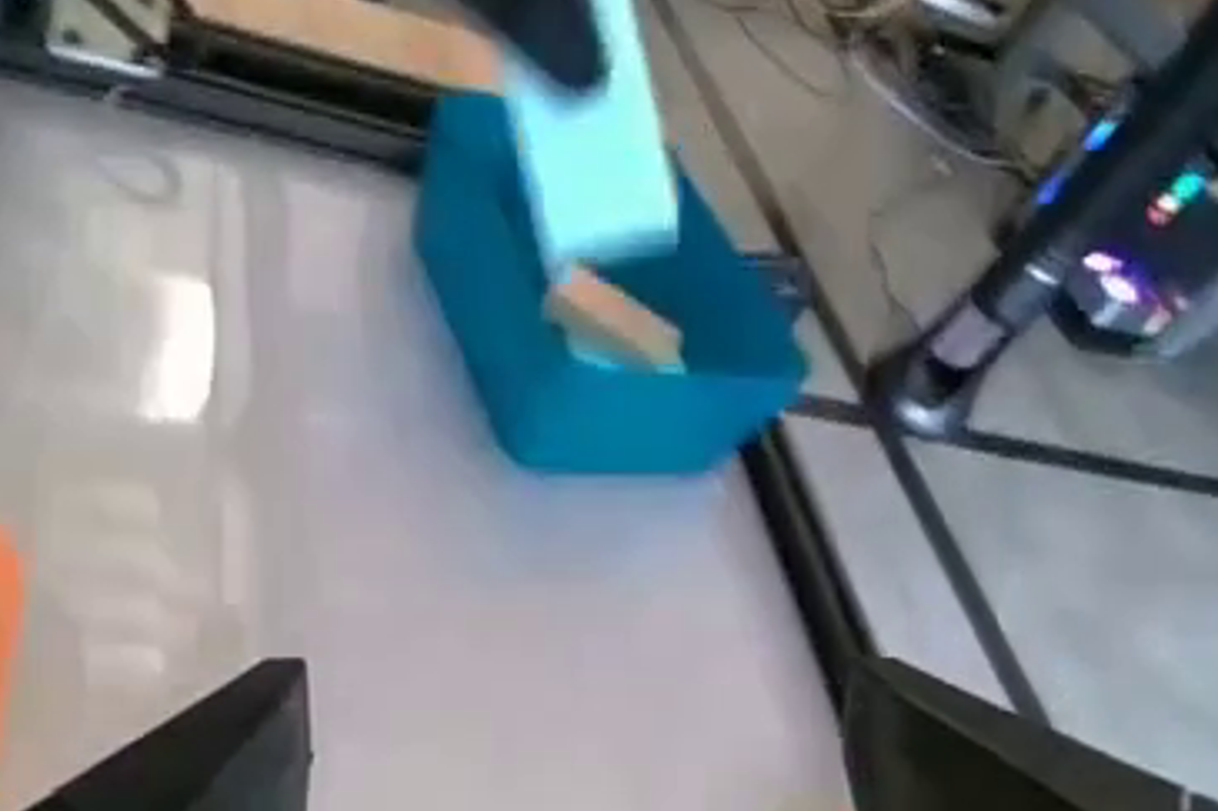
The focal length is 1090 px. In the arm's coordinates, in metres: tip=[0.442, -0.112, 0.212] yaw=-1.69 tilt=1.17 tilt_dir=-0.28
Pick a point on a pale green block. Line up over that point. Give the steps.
Pale green block: pixel (585, 141)
Where the gripper would land: below the image
Gap right in the image ≈ 0.016 m
Gap up in the image ≈ 0.150 m
Image right, in the arm's axes = (cos(yaw), sin(yaw)) = (cos(-1.69), sin(-1.69)) = (-0.119, -0.993)
Image up, in the arm's axes = (-sin(yaw), cos(yaw)) = (0.993, -0.119)
Move = gap right · image right + gap up · image up = 0.016 · (-0.119, -0.993) + 0.150 · (0.993, -0.119) = (0.147, -0.034) m
Goal = tip + move = (0.442, -0.112) + (0.147, -0.034) = (0.589, -0.146) m
Distance to move = √(0.147² + (-0.034)²) = 0.151 m
Lined up already (within 0.02 m)? 0.151 ≥ 0.02, so no
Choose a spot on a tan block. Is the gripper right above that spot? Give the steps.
Tan block: pixel (615, 318)
Where the gripper would land: below the image
Gap right in the image ≈ 0.118 m
Gap up in the image ≈ 0.346 m
Image right, in the arm's axes = (cos(yaw), sin(yaw)) = (cos(-1.69), sin(-1.69)) = (-0.119, -0.993)
Image up, in the arm's axes = (-sin(yaw), cos(yaw)) = (0.993, -0.119)
Move = gap right · image right + gap up · image up = 0.118 · (-0.119, -0.993) + 0.346 · (0.993, -0.119) = (0.330, -0.158) m
Goal = tip + move = (0.442, -0.112) + (0.330, -0.158) = (0.772, -0.270) m
Distance to move = √(0.330² + (-0.158)²) = 0.366 m
Lined up (within 0.02 m)? 0.366 ≥ 0.02, so no
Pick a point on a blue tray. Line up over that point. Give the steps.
Blue tray: pixel (695, 405)
Where the gripper would land: below the image
Gap right in the image ≈ 0.140 m
Gap up in the image ≈ 0.279 m
Image right, in the arm's axes = (cos(yaw), sin(yaw)) = (cos(-1.69), sin(-1.69)) = (-0.119, -0.993)
Image up, in the arm's axes = (-sin(yaw), cos(yaw)) = (0.993, -0.119)
Move = gap right · image right + gap up · image up = 0.140 · (-0.119, -0.993) + 0.279 · (0.993, -0.119) = (0.260, -0.172) m
Goal = tip + move = (0.442, -0.112) + (0.260, -0.172) = (0.702, -0.284) m
Distance to move = √(0.260² + (-0.172)²) = 0.312 m
Lined up already (within 0.02 m)? 0.312 ≥ 0.02, so no
